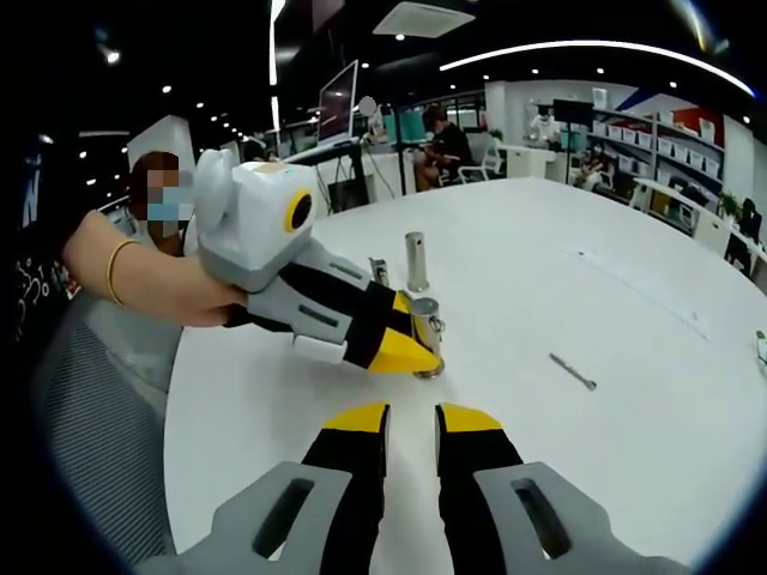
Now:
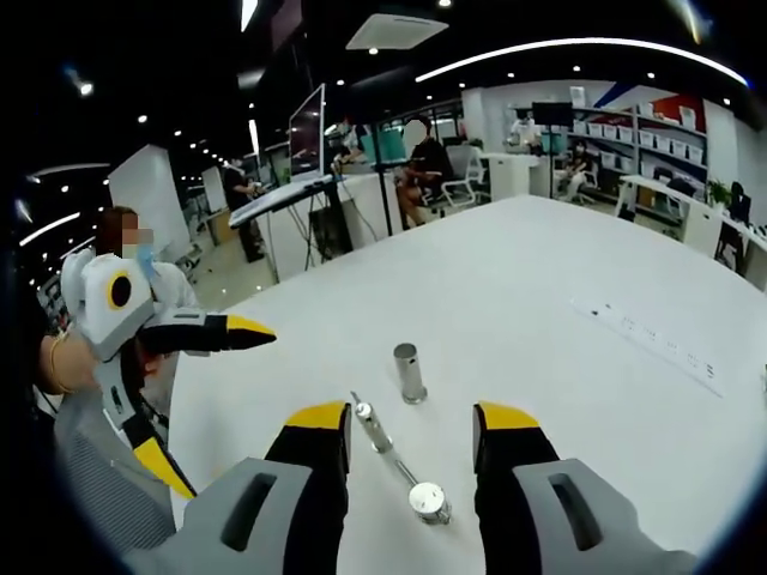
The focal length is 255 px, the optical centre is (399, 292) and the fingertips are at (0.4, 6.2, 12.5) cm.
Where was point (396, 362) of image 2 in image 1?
[405, 252]
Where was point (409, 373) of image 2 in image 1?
[416, 264]
